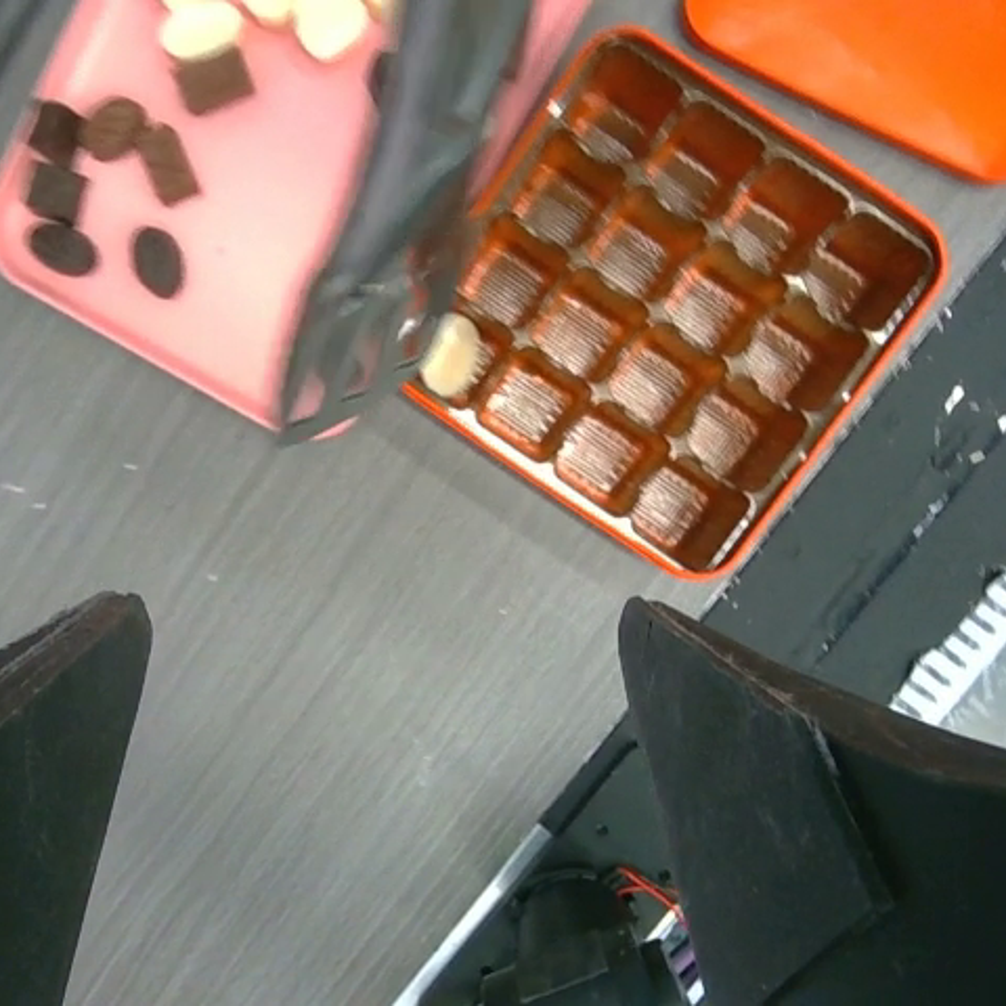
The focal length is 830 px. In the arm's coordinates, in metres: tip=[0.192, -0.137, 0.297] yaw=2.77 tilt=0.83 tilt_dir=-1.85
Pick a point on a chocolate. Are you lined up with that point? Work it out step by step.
Chocolate: pixel (214, 82)
Spot straight below the gripper: (441, 514)
Offset right in the image ≈ -0.110 m
Offset up in the image ≈ 0.213 m
Image right, in the arm's axes = (cos(yaw), sin(yaw)) = (cos(2.77), sin(2.77)) = (-0.932, 0.363)
Image up, in the arm's axes = (-sin(yaw), cos(yaw)) = (-0.363, -0.932)
Move = offset right · image right + offset up · image up = -0.110 · (-0.932, 0.363) + 0.213 · (-0.363, -0.932) = (0.025, -0.238) m
Target = tip + move = (0.192, -0.137) + (0.025, -0.238) = (0.217, -0.375) m
Length of the move = √(0.025² + (-0.238)²) = 0.239 m
Lined up (within 0.02 m)? 0.239 ≥ 0.02, so no
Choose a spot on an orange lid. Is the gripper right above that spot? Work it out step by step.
Orange lid: pixel (965, 82)
Spot straight below the gripper: (441, 514)
Offset right in the image ≈ 0.248 m
Offset up in the image ≈ 0.205 m
Image right, in the arm's axes = (cos(yaw), sin(yaw)) = (cos(2.77), sin(2.77)) = (-0.932, 0.363)
Image up, in the arm's axes = (-sin(yaw), cos(yaw)) = (-0.363, -0.932)
Move = offset right · image right + offset up · image up = 0.248 · (-0.932, 0.363) + 0.205 · (-0.363, -0.932) = (-0.306, -0.101) m
Target = tip + move = (0.192, -0.137) + (-0.306, -0.101) = (-0.114, -0.238) m
Length of the move = √((-0.306)² + (-0.101)²) = 0.322 m
Lined up (within 0.02 m)? 0.322 ≥ 0.02, so no
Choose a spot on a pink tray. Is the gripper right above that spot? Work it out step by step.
Pink tray: pixel (275, 158)
Spot straight below the gripper: (441, 514)
Offset right in the image ≈ -0.082 m
Offset up in the image ≈ 0.180 m
Image right, in the arm's axes = (cos(yaw), sin(yaw)) = (cos(2.77), sin(2.77)) = (-0.932, 0.363)
Image up, in the arm's axes = (-sin(yaw), cos(yaw)) = (-0.363, -0.932)
Move = offset right · image right + offset up · image up = -0.082 · (-0.932, 0.363) + 0.180 · (-0.363, -0.932) = (0.011, -0.198) m
Target = tip + move = (0.192, -0.137) + (0.011, -0.198) = (0.203, -0.335) m
Length of the move = √(0.011² + (-0.198)²) = 0.198 m
Lined up (within 0.02 m)? 0.198 ≥ 0.02, so no
